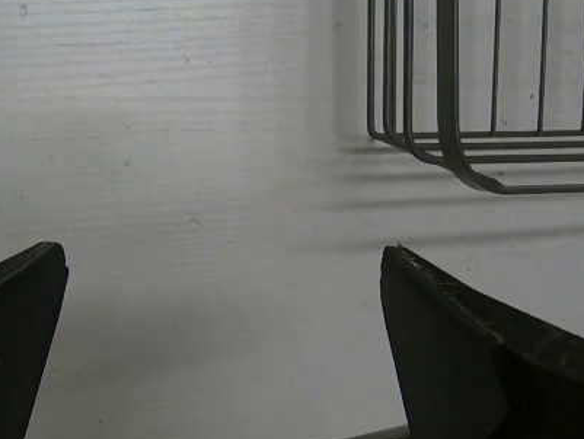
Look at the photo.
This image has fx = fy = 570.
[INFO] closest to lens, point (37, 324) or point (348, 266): point (37, 324)
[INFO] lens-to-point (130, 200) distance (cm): 26.9
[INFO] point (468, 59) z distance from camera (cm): 32.3
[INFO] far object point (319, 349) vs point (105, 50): point (319, 349)
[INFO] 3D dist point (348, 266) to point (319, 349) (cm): 4.8
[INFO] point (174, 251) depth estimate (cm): 28.0
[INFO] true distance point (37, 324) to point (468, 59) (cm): 27.4
